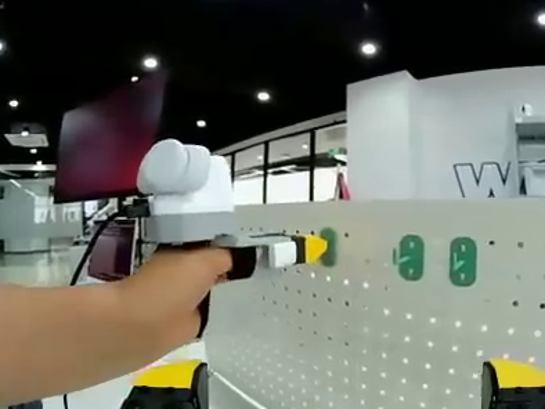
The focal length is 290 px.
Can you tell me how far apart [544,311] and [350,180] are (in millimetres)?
2795

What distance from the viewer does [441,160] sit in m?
2.361

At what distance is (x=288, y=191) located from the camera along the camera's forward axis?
4.585 meters

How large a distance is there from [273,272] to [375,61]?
3.471 metres

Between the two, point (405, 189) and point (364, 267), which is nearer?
point (364, 267)

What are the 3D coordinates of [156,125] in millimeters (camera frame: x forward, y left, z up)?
(731, 321, 214)

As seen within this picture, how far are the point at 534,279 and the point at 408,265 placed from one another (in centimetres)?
12.2

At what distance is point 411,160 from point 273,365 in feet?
7.982

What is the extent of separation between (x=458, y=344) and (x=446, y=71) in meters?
3.044

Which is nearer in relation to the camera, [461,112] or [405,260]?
[405,260]

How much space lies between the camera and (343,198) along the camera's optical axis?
2.780 meters

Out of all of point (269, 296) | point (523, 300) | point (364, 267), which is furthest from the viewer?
point (269, 296)

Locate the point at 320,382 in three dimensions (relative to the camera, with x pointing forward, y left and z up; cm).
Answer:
(33.7, -5.3, -23.7)

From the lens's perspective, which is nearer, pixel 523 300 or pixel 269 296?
pixel 523 300

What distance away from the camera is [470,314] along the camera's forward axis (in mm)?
199

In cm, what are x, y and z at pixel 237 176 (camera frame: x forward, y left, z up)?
(574.5, 70.5, 55.7)

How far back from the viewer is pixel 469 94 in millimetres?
2144

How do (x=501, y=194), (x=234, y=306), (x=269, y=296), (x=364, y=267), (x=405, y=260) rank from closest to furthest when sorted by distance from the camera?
(x=405, y=260) < (x=364, y=267) < (x=269, y=296) < (x=234, y=306) < (x=501, y=194)

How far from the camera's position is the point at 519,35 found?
170.8 cm

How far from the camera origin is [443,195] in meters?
2.343

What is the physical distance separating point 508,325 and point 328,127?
4.114 metres

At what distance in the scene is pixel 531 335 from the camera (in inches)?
5.97

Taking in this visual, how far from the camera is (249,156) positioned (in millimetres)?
5460
